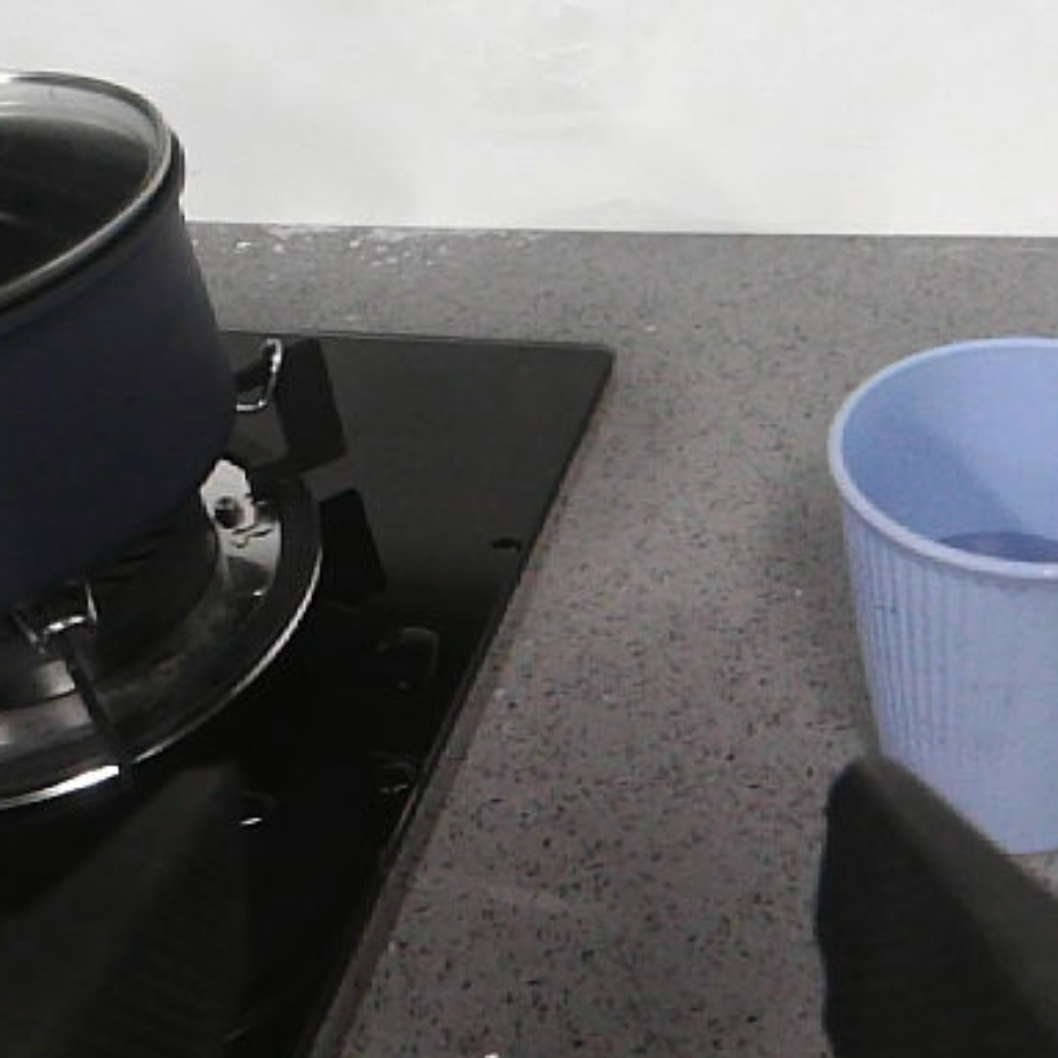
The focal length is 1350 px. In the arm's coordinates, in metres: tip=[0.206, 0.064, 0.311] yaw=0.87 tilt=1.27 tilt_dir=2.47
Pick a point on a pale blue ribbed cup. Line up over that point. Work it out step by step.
Pale blue ribbed cup: at (1042, 489)
Where the gripper would land: below the picture
Error right in the picture ~ 0.110 m
Error up in the picture ~ 0.188 m
Picture right, in the arm's axes = (cos(yaw), sin(yaw)) = (cos(0.87), sin(0.87)) = (0.645, 0.764)
Picture up, in the arm's axes = (-sin(yaw), cos(yaw)) = (-0.764, 0.645)
Move = error right * picture right + error up * picture up = 0.110 * (0.645, 0.764) + 0.188 * (-0.764, 0.645) = (-0.073, 0.205) m
Target = tip + move = (0.206, 0.064) + (-0.073, 0.205) = (0.133, 0.269) m
Distance to move = sqrt((-0.073)**2 + 0.205**2) = 0.218 m
Already lined up (within 0.02 m)? 0.218 >= 0.02, so no
